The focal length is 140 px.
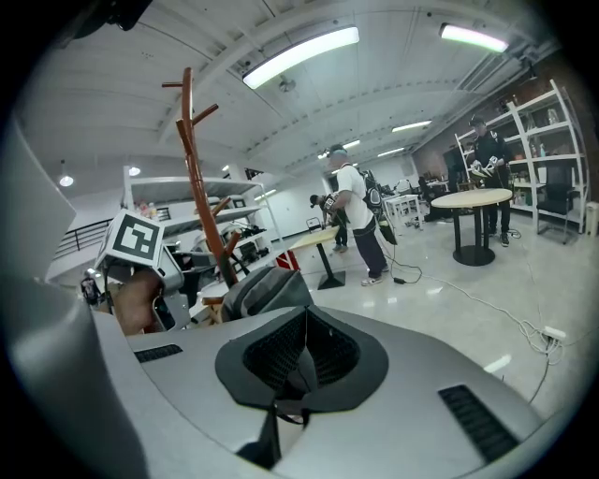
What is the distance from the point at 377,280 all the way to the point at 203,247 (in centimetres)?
204.3

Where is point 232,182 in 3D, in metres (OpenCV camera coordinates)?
(-1.000, -0.756, 1.734)

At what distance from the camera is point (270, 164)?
375.3 centimetres

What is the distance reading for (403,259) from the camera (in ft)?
6.02

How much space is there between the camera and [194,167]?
0.26 metres

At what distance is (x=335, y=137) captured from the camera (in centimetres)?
334.4

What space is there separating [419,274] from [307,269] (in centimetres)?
193.3

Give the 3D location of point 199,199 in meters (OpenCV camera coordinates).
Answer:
(-0.242, -0.088, 0.273)

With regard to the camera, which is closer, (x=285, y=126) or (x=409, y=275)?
(x=409, y=275)

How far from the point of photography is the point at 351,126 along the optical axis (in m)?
2.94

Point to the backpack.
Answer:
[267,290]

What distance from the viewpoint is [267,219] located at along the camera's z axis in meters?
5.96

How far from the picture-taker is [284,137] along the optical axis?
8.120 feet

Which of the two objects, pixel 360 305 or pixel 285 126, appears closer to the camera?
pixel 360 305

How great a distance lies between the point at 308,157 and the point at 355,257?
3.56m

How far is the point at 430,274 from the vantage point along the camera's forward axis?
4.231 feet

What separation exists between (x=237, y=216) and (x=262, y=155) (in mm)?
2059

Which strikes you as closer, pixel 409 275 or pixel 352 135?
pixel 409 275
